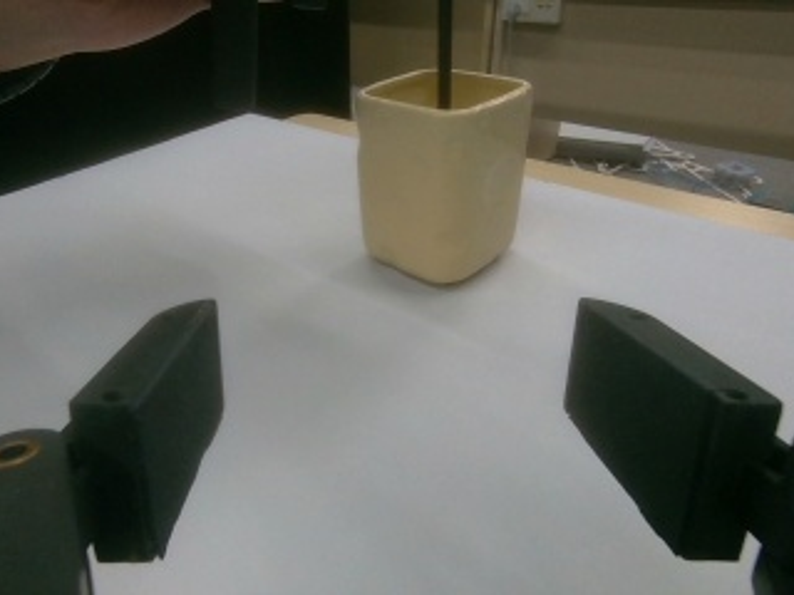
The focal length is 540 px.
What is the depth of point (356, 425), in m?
0.248
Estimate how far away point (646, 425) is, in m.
0.080
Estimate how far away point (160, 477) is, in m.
0.072
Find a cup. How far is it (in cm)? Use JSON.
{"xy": [440, 154], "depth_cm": 28.4}
